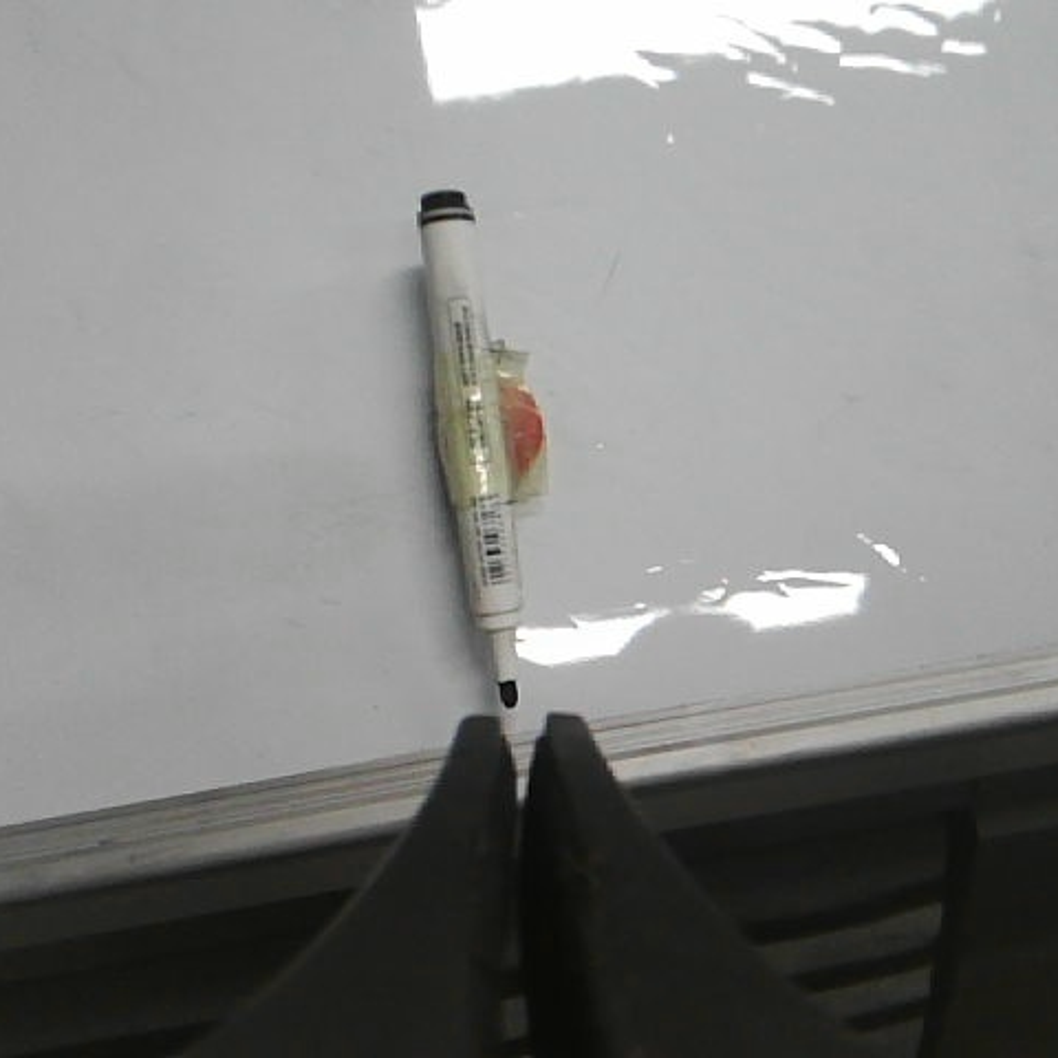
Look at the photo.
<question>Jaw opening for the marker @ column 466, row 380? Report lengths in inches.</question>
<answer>Roughly 0.7 inches</answer>
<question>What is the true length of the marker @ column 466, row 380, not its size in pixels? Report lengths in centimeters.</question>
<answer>Roughly 13.6 centimeters</answer>
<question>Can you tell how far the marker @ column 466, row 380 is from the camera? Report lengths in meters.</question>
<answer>Roughly 0.283 meters</answer>
